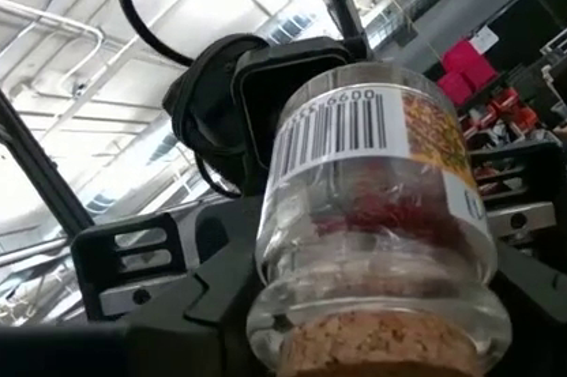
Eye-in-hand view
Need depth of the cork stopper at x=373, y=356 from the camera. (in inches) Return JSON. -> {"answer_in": 2.1}
